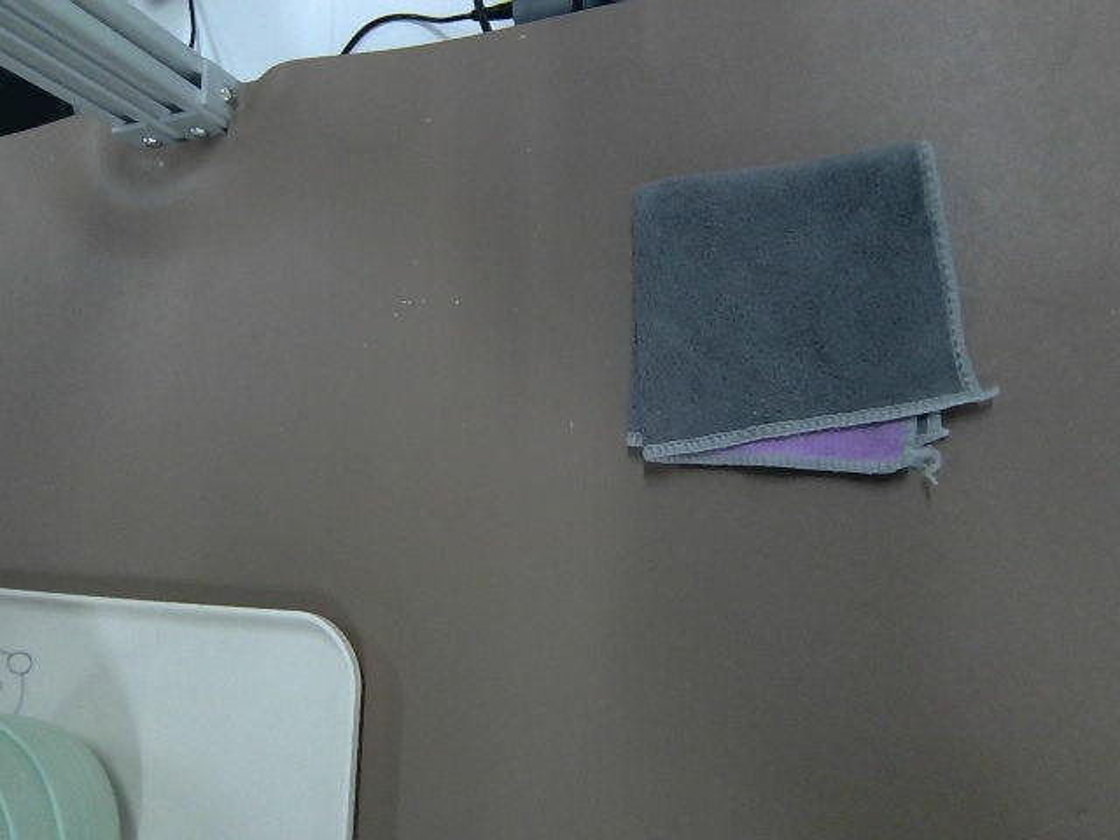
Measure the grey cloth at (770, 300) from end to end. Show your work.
Actual span ≈ 12.5 cm
Edge pixels: (635, 324), (953, 270)
Apparent span = √((953 − 635)² + (324 − 270)²) = 323 px
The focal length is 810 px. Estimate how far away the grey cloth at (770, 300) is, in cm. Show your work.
Distance from the camera = focal length × actual span ÷ apparent span = 810 × 12.5 ÷ 323 = 31.3 cm
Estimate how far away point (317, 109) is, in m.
0.429
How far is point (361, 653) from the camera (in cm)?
38.2
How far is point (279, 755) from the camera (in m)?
0.388
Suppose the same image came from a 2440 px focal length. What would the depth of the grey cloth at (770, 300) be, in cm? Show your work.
Distance from the camera = focal length × actual span ÷ apparent span = 2440 × 12.5 ÷ 323 = 94.4 cm
